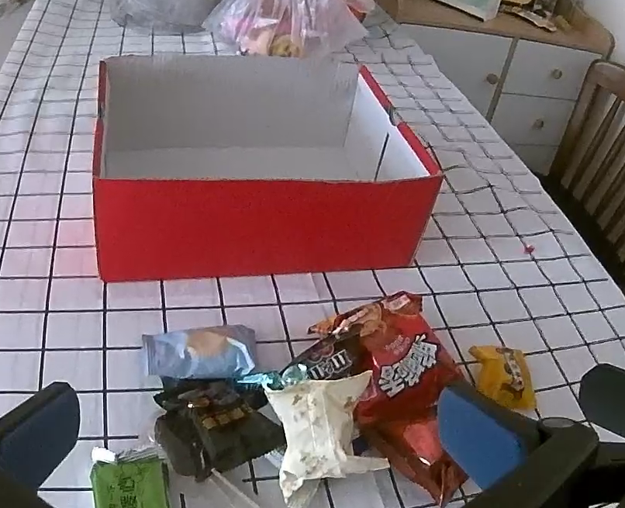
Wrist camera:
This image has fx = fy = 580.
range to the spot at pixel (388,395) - 39.4 cm.
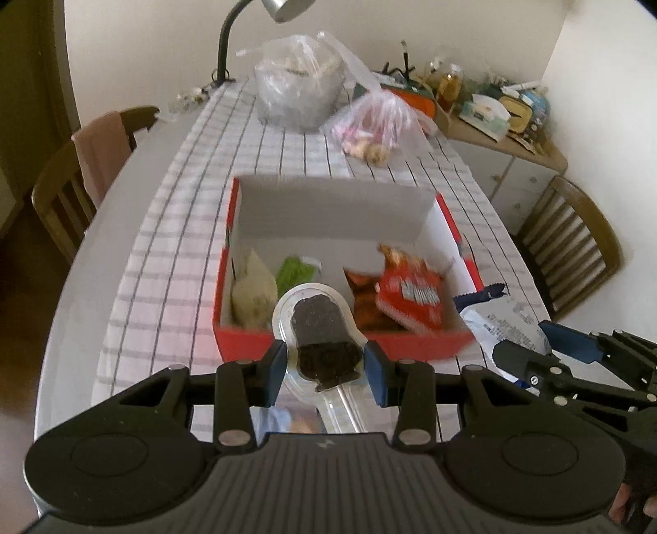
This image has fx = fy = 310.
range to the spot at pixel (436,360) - 35.8 cm.
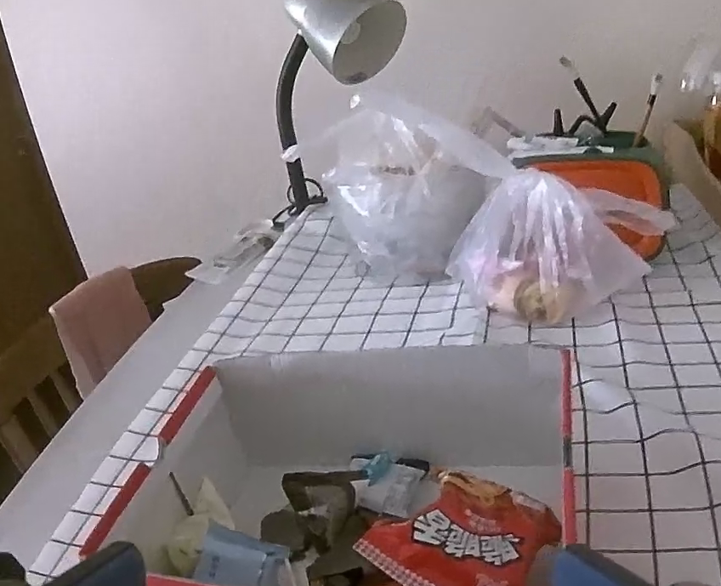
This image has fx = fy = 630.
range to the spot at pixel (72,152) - 125.2 cm.
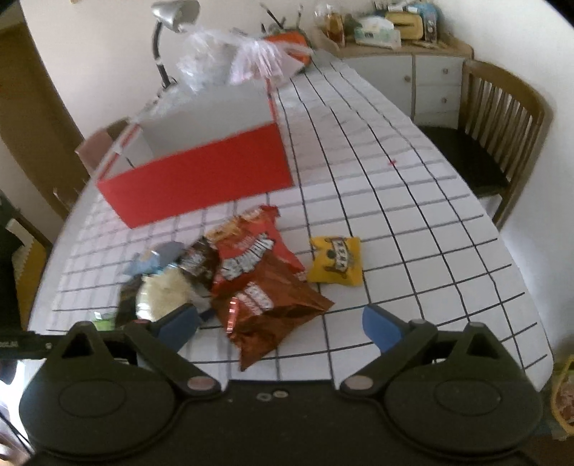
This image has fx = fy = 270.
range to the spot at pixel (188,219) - 37.2 cm.
